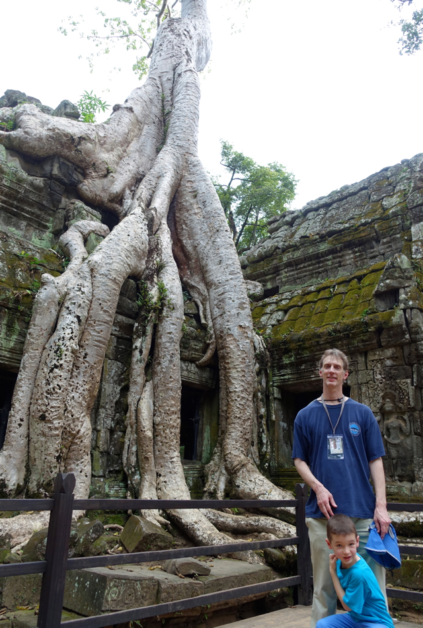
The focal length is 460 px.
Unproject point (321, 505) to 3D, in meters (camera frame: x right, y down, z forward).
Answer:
(0.44, 0.77, 1.84)

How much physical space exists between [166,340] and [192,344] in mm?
613

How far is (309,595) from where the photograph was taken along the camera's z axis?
2844 millimetres

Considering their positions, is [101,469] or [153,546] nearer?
[153,546]

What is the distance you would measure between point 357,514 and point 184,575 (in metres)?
1.25

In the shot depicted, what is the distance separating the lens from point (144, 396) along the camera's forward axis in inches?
170

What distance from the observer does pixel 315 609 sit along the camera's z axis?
1.87 meters

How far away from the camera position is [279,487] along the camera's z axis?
188 inches

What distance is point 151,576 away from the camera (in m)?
2.39

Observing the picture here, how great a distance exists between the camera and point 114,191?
5.85m

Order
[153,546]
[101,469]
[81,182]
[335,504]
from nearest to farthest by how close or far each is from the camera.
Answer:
1. [335,504]
2. [153,546]
3. [101,469]
4. [81,182]

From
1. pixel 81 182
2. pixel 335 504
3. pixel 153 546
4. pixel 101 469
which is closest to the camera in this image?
pixel 335 504

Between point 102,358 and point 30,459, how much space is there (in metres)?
1.01

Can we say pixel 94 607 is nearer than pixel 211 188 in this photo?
Yes

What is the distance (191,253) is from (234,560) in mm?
3718

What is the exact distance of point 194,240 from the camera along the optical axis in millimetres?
5930

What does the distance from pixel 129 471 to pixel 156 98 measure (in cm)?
575

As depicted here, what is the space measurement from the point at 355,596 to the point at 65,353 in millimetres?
2828

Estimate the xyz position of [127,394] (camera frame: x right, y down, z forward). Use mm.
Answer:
(-830, 797, 4531)

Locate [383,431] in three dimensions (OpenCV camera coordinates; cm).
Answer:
(166, 114, 442)

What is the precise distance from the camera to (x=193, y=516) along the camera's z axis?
3.67 meters

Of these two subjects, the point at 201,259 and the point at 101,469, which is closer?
the point at 101,469

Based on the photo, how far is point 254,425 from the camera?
16.8 ft
